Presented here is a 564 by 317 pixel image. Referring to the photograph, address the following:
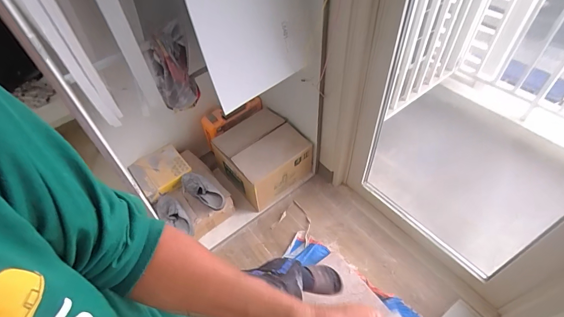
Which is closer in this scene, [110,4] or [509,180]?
[110,4]

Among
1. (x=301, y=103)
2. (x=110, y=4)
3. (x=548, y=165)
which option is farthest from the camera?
(x=548, y=165)

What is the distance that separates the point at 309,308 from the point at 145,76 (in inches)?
31.70

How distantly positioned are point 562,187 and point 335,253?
3.430 ft

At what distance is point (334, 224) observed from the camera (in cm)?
152.4

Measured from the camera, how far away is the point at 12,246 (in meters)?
0.198

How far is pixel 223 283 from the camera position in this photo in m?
0.349

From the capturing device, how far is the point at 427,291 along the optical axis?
133.7 cm

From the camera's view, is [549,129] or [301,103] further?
[549,129]

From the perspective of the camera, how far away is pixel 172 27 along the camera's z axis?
1.003 m

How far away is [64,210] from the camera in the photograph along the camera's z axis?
9.30 inches

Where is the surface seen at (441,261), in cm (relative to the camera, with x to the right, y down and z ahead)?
(64.6, 42.1, 137.1)

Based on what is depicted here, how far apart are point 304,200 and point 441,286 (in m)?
0.662

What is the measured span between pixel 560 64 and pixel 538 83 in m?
0.122

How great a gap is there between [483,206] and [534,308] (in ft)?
2.017

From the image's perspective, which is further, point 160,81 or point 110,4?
point 160,81

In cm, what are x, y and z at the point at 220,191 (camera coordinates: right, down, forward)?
(-27.9, 14.8, 143.9)

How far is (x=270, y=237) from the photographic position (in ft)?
4.878

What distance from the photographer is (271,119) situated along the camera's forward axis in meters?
1.558

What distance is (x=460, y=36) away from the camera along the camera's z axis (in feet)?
6.133

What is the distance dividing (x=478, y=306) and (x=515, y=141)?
33.76 inches

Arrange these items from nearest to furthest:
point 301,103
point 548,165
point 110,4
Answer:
point 110,4
point 301,103
point 548,165

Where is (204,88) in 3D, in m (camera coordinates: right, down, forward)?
(-0.345, -0.308, 1.413)
